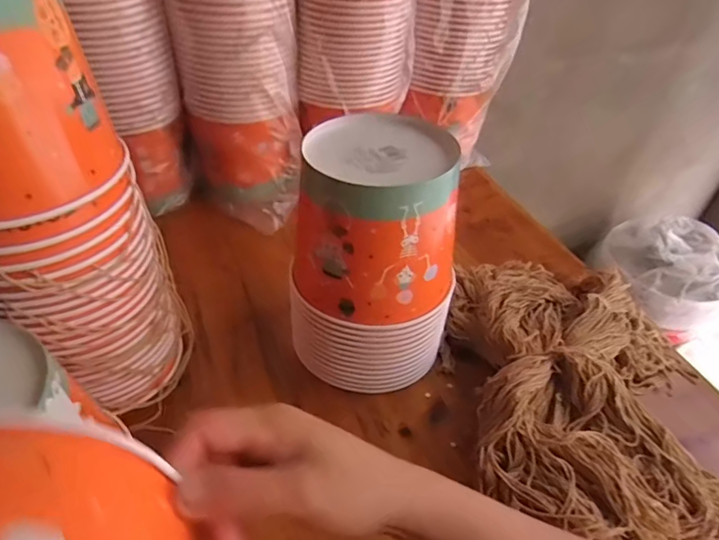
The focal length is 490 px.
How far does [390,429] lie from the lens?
46.8 cm

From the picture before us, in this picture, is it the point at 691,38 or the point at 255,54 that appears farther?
the point at 691,38

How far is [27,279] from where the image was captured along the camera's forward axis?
0.337 meters

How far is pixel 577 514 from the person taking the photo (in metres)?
0.365

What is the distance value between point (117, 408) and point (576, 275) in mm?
571

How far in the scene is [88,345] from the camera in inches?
15.59

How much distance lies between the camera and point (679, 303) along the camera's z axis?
44.42 inches

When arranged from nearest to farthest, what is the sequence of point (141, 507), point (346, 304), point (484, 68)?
point (141, 507) → point (346, 304) → point (484, 68)

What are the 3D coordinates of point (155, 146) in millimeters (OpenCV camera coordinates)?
(-277, -163, 657)

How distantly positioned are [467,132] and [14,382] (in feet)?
2.309

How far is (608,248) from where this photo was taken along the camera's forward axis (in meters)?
1.226

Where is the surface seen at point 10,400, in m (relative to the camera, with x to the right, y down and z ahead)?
(-0.222, 0.083, 0.288)

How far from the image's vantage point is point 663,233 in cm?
119.5

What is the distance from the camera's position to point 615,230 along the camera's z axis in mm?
1292

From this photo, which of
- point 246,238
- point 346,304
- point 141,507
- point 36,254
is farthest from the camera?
point 246,238

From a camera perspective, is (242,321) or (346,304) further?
(242,321)

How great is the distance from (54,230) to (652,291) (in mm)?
1205

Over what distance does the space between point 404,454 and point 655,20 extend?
1.039 meters

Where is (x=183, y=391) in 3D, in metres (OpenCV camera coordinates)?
(-0.185, 0.127, 0.488)

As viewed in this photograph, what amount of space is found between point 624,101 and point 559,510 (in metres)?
1.027

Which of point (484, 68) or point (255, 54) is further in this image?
point (484, 68)

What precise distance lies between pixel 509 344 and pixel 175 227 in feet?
1.651

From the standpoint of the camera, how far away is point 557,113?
1139mm
